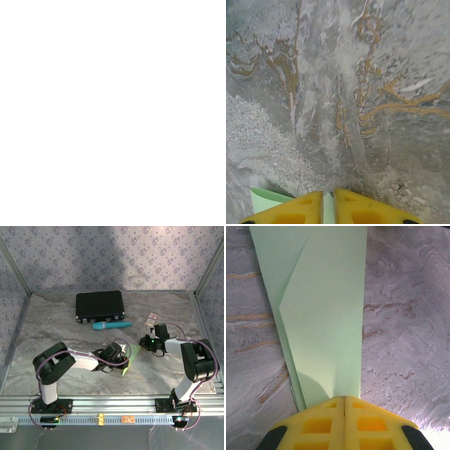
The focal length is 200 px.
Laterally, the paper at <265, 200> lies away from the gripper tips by 40 mm to the left.
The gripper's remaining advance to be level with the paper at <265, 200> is 25 mm.
